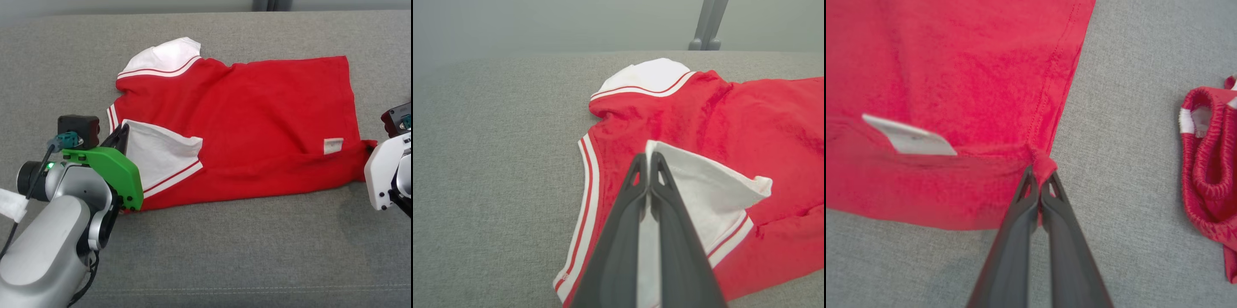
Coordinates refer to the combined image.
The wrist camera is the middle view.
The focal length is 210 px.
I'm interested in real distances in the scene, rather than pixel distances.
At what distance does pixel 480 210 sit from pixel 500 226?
28 millimetres

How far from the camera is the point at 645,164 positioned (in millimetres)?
95

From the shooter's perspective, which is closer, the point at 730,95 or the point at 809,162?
the point at 809,162

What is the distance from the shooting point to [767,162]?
225 mm

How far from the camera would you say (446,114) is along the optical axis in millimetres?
292

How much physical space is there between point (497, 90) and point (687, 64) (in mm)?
302

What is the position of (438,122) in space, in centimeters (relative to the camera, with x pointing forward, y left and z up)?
(28.5, 23.2, 4.1)

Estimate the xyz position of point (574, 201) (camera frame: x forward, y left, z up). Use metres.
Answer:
(0.215, 0.043, -0.047)

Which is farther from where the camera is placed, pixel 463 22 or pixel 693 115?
pixel 463 22

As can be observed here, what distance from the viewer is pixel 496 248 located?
0.646 ft

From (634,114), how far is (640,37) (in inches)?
19.35

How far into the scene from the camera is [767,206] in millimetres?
197

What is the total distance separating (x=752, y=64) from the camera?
344 millimetres

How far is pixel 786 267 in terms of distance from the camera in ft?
0.563

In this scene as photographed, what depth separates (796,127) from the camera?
242 millimetres

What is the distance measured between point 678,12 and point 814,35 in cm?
50.6

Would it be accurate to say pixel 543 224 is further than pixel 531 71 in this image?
No

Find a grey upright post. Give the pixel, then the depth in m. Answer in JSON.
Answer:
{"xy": [709, 23], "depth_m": 0.595}
